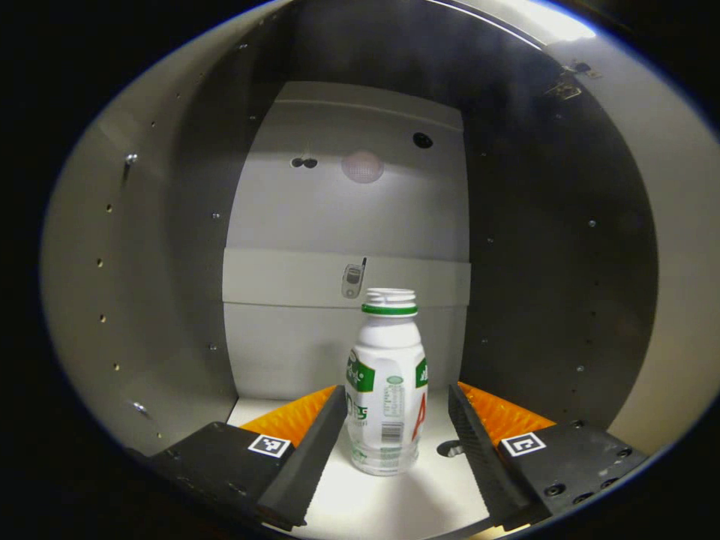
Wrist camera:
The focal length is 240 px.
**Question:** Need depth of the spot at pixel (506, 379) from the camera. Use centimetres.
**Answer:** About 24.3 centimetres

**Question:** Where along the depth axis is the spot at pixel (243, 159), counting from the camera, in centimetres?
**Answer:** About 27.6 centimetres

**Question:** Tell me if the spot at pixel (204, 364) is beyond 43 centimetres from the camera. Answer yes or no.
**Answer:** No

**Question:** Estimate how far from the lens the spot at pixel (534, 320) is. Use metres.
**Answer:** About 0.216 metres

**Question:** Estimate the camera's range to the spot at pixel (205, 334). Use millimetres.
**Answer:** About 209 millimetres

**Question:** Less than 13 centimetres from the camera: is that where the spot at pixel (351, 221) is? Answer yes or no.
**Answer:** No

